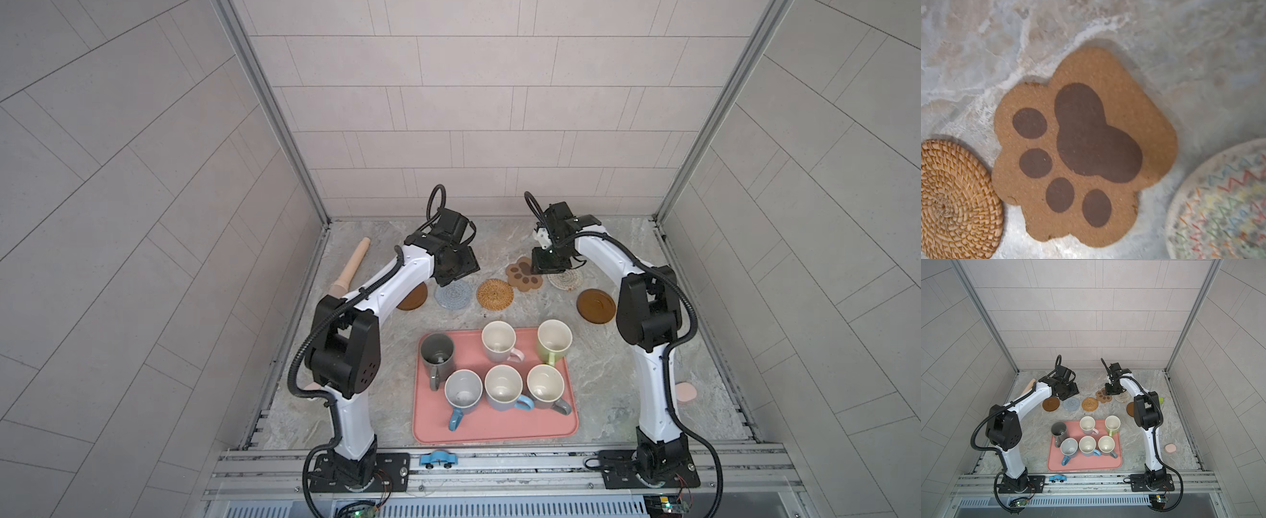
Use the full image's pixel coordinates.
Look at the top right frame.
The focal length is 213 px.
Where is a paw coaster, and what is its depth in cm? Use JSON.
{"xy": [1084, 148], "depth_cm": 14.4}
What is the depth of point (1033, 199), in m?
0.159
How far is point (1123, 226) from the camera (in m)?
0.145
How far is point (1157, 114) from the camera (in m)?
0.128
